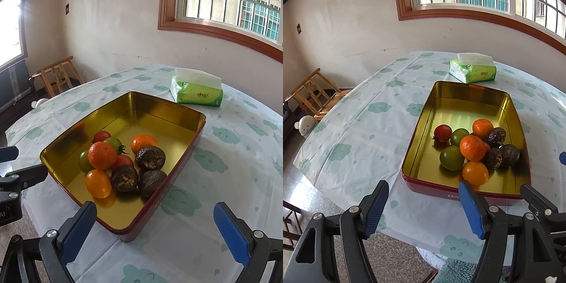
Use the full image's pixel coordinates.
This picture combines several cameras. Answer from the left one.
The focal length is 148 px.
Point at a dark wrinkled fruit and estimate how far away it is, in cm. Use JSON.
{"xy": [126, 178], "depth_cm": 17.3}
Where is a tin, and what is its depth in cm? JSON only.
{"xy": [168, 111], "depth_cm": 28.4}
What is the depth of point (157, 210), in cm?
18.3
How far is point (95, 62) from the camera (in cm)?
136.4
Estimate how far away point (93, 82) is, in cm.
47.5
